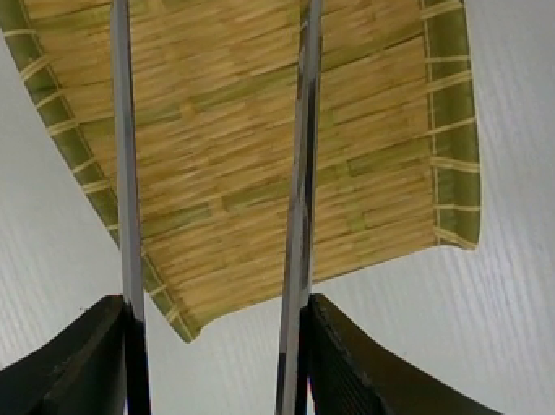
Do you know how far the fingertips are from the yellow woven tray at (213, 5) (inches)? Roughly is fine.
~6 in
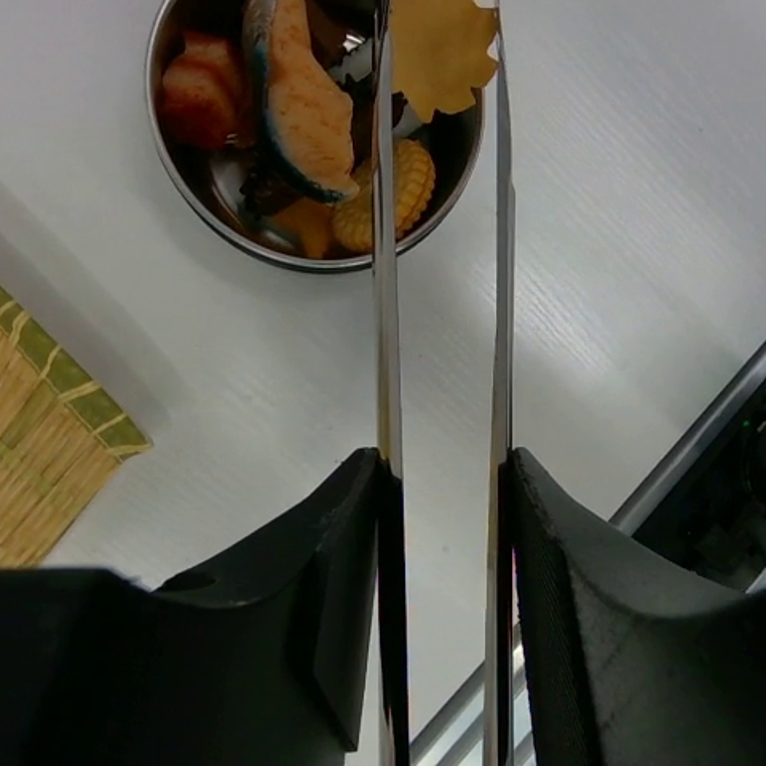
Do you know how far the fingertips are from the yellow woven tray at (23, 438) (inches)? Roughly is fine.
~8 in
